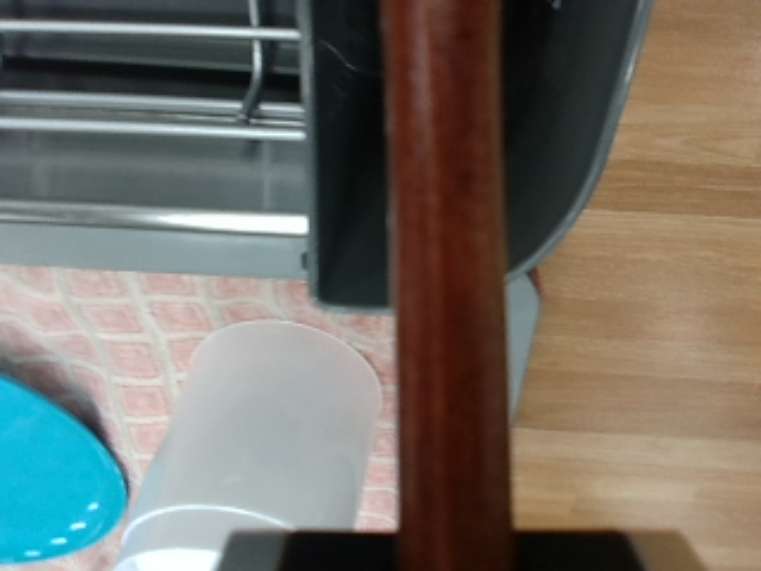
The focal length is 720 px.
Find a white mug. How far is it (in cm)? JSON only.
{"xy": [258, 453], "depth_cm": 21.0}
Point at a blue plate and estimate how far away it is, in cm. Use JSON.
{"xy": [48, 477], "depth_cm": 31.6}
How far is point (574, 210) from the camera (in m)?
0.137
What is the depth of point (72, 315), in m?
0.247
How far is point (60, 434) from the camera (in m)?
0.292
